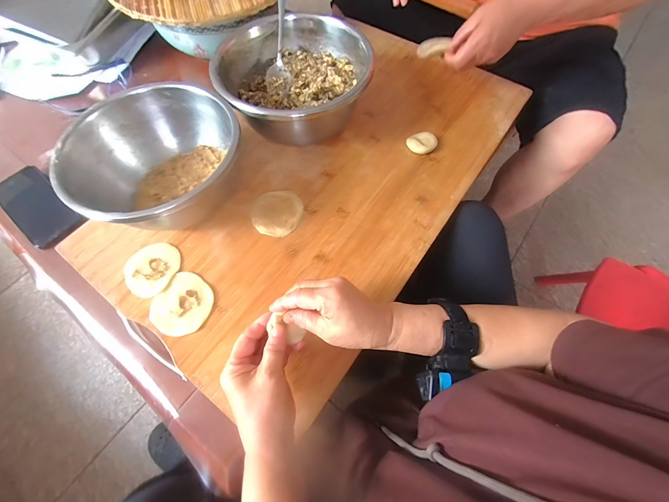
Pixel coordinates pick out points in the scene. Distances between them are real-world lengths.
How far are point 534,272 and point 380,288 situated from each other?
72.6 centimetres

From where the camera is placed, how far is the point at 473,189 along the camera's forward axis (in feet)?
3.378

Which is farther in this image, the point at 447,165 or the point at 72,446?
the point at 72,446

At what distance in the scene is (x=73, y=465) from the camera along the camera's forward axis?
2.240ft

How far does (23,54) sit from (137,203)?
53.4 centimetres

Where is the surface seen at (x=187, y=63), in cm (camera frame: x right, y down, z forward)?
(-33.4, -42.4, 65.0)

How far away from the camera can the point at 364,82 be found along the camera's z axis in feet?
1.446

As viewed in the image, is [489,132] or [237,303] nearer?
[237,303]

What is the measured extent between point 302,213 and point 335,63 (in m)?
0.296

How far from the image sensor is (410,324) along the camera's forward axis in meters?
0.298

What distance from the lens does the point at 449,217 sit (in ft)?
1.431

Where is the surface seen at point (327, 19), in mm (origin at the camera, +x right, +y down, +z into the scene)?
(-12, -386, 478)

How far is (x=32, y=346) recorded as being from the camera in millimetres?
784

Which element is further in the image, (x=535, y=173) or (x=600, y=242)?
(x=600, y=242)

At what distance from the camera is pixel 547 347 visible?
27.9 cm

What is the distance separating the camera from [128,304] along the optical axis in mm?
384

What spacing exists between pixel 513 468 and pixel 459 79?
0.626m

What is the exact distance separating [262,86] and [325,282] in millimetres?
419

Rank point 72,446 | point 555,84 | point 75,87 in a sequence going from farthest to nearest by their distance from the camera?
point 72,446, point 75,87, point 555,84

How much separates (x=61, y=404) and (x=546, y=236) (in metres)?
1.465

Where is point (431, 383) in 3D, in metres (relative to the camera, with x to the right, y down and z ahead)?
(0.098, 0.135, 0.292)

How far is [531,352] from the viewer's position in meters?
0.283

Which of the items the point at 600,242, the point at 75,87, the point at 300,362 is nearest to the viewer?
the point at 300,362
